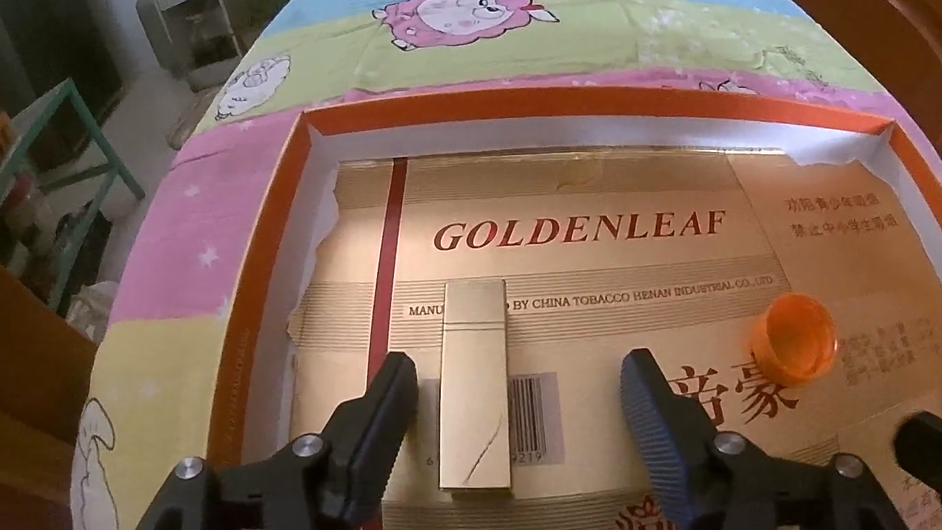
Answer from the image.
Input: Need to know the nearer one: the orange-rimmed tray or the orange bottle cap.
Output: orange bottle cap
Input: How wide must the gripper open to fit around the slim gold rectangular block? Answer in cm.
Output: 1.7
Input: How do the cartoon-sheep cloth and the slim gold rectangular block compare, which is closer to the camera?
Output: slim gold rectangular block
